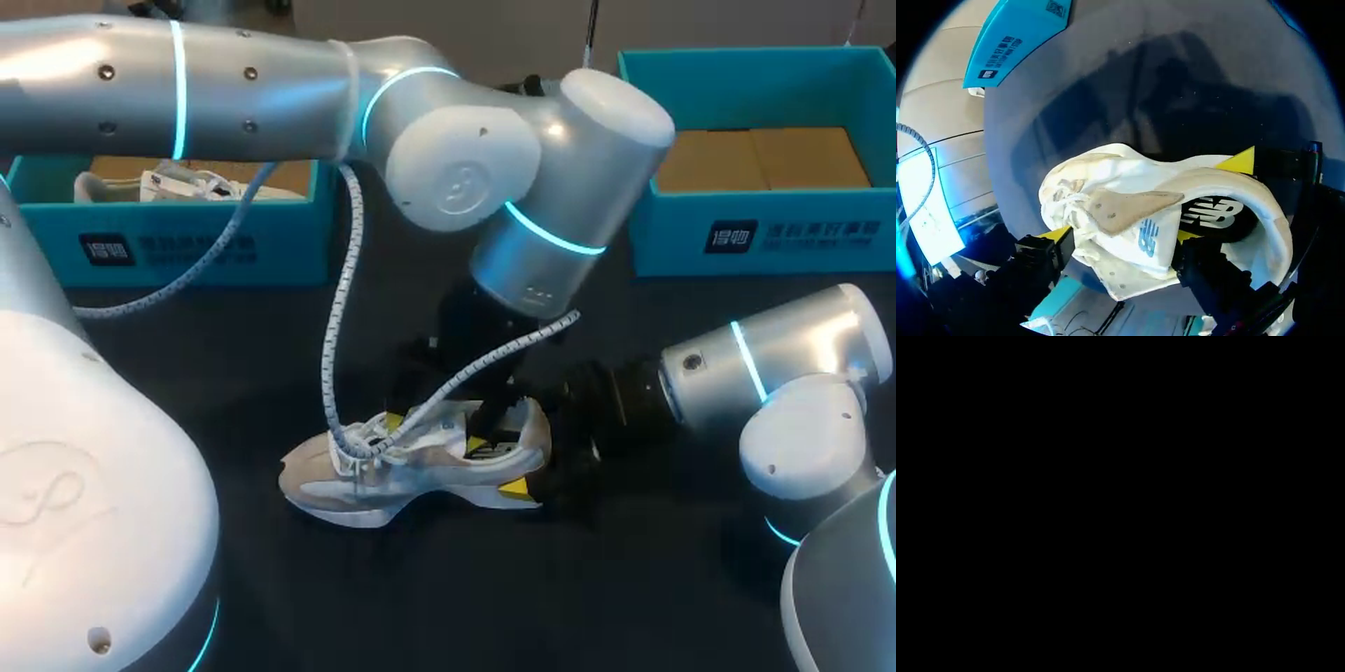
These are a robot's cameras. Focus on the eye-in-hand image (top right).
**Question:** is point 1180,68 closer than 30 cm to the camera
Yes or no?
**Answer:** yes

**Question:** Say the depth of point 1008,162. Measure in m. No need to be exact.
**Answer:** 0.35

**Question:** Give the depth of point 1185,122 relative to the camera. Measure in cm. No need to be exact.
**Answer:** 14

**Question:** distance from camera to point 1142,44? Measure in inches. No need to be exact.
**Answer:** 5

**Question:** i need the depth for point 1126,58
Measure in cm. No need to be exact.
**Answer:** 15

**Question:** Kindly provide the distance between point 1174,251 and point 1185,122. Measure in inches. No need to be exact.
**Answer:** 5

